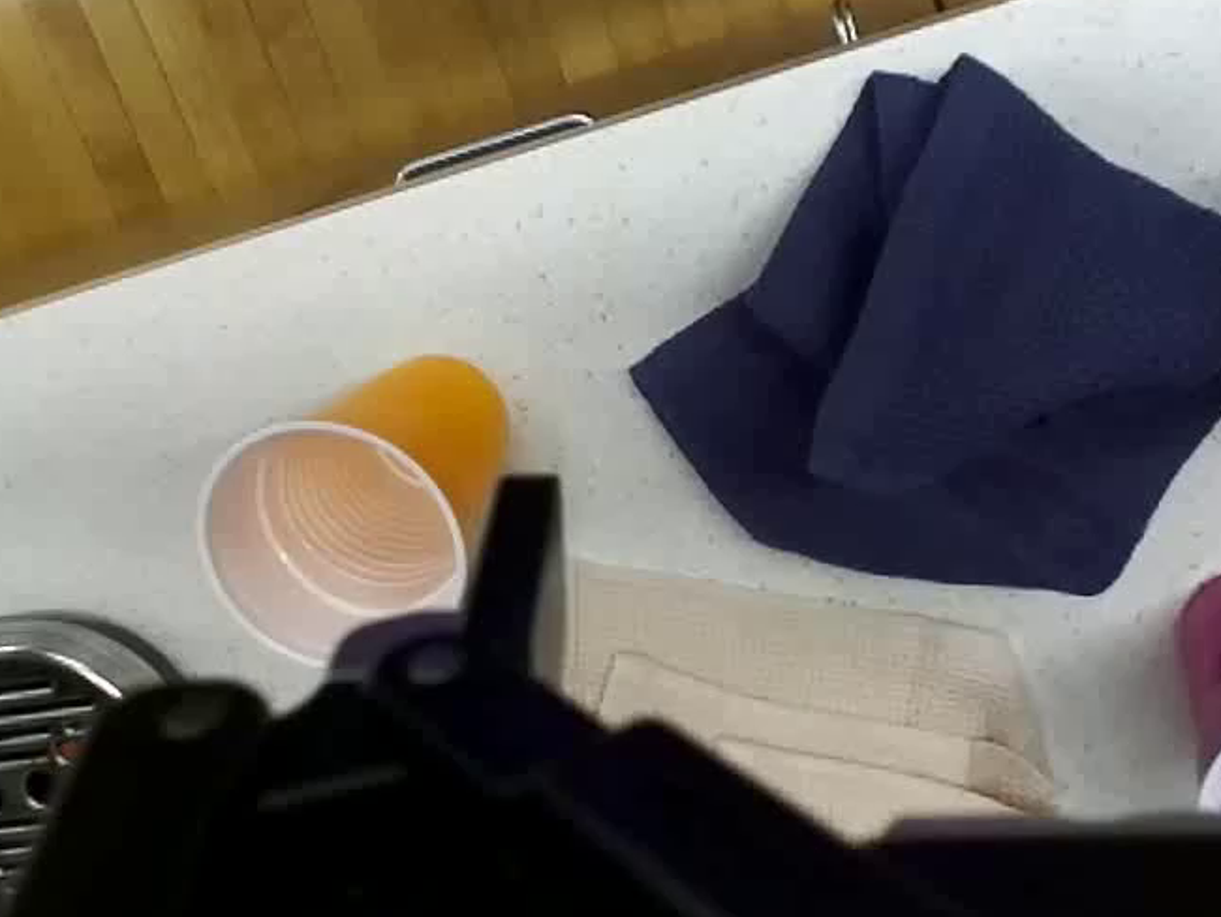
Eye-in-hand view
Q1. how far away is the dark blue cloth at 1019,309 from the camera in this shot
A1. Roughly 45.9 cm from the viewpoint.

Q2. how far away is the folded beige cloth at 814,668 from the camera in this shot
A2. Roughly 56.5 cm from the viewpoint.

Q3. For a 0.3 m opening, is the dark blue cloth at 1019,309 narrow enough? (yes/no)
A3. yes

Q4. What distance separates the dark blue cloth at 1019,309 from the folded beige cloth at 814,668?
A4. Roughly 18.6 cm in a straight line.

